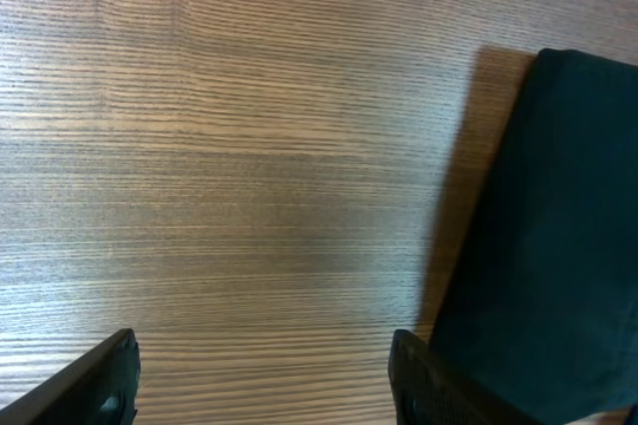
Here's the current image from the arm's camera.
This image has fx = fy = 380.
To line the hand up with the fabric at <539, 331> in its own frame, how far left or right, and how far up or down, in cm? Right: 18.5cm; down: 11.3cm.
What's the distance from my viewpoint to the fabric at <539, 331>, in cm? 25.7cm.
